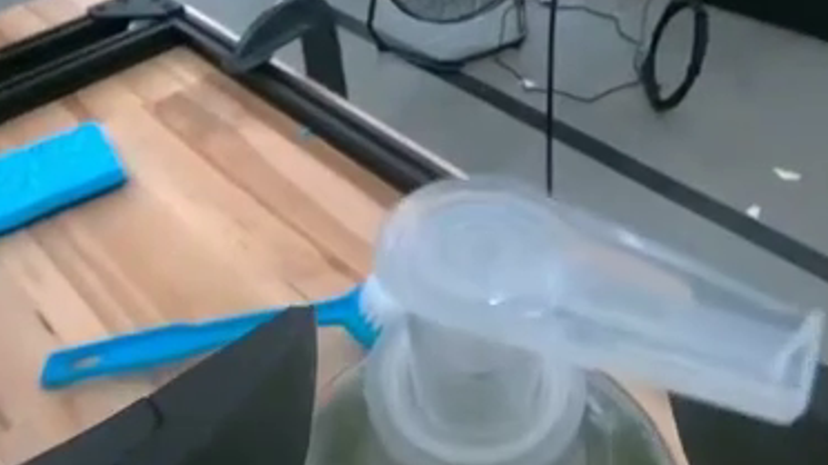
Question: Is the strip of image to the left of the blue sponge wider than the strip to its right?
Answer: no

Question: Panning which way, left or right, would carry the blue sponge out of view before it ever reaches the centre?
Answer: right

